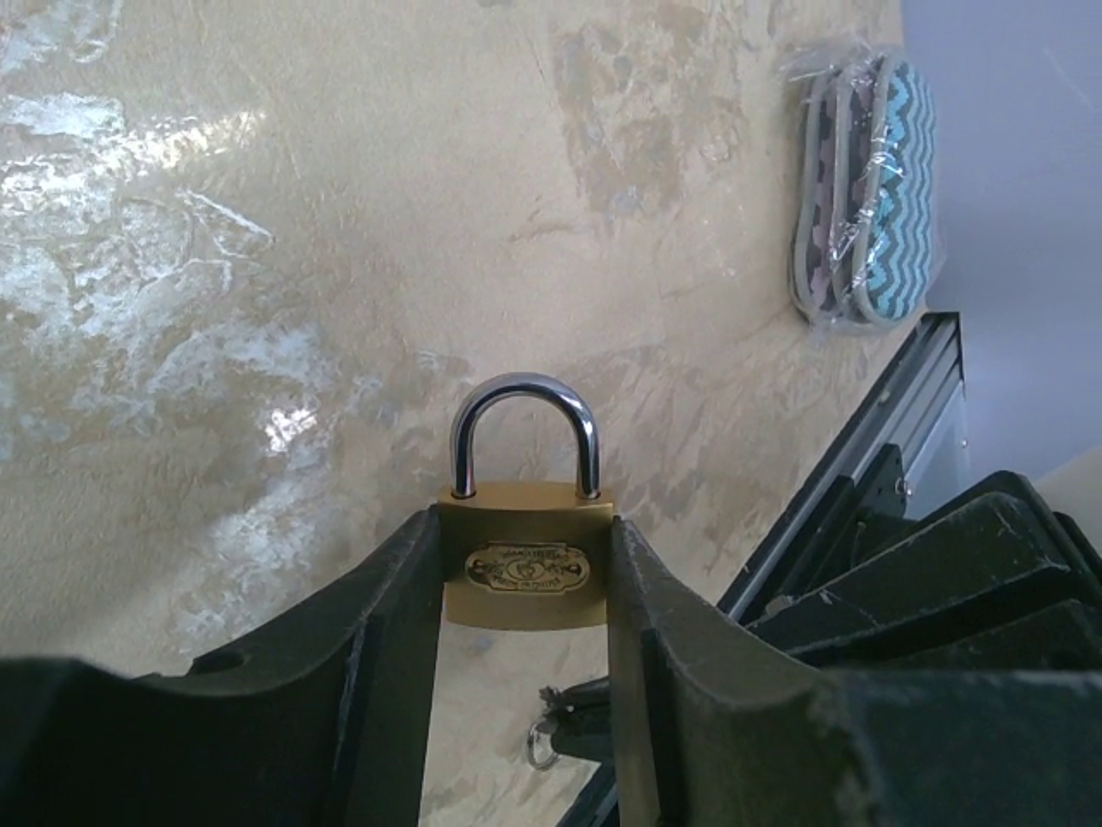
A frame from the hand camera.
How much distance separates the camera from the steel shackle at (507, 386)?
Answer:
133 millimeters
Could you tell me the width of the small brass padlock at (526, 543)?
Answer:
36 millimeters
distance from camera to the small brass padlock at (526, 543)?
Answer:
141 millimeters
